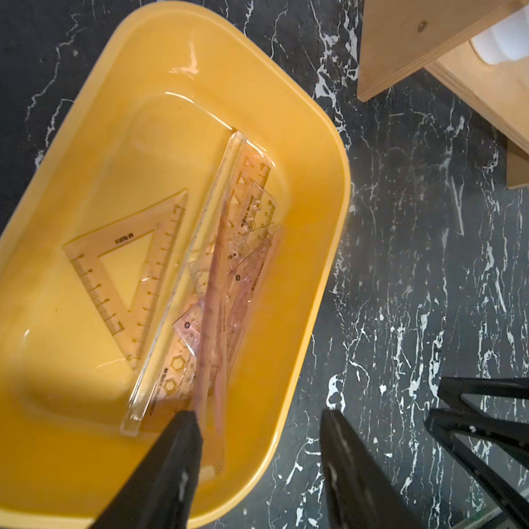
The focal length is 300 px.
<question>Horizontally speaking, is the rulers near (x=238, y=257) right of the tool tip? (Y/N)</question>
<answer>N.</answer>
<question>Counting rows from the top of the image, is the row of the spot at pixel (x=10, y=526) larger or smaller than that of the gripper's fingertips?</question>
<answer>Larger.</answer>
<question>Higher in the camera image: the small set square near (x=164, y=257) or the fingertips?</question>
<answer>The small set square near (x=164, y=257).</answer>
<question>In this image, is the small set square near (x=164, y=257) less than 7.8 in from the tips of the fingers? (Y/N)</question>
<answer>Y.</answer>
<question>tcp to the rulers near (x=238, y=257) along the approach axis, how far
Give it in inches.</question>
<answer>5.6 in.</answer>
